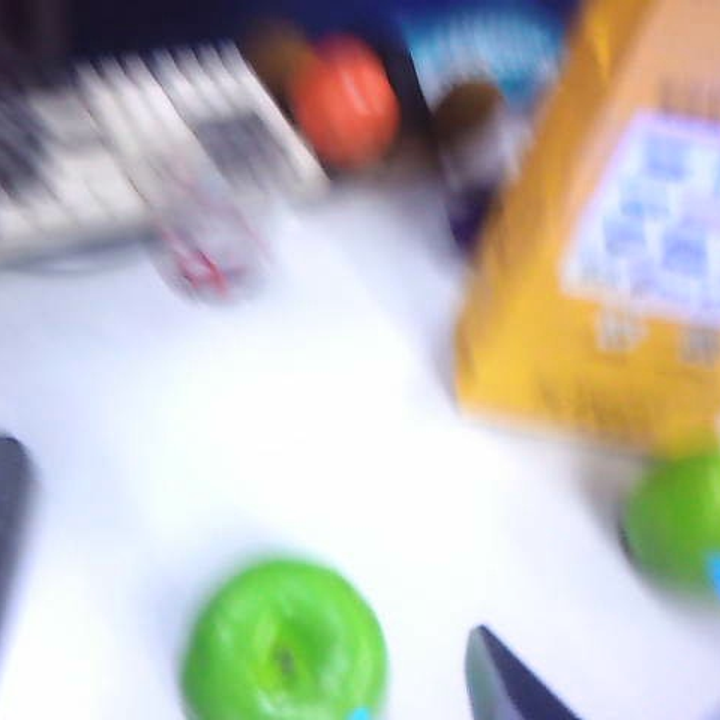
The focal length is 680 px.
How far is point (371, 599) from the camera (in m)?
0.325
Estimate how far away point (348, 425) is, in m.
0.393
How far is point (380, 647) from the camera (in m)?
0.247
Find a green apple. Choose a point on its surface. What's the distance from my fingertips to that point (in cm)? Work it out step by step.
Where the fingertips would meet: at (204, 634), depth ≈ 9.5 cm
Green apple: at (285, 645), depth ≈ 23.8 cm
Ahead = object depth - fingertip depth = 23.8 - 9.5 = 14.3 cm
Right of the fingertips ≈ 1.4 cm
Down from the fingertips ≈ 6.1 cm
Total distance = √(ahead² + right² + down²) = √(14.3² + 1.4² + 6.1²) = 15.6 cm
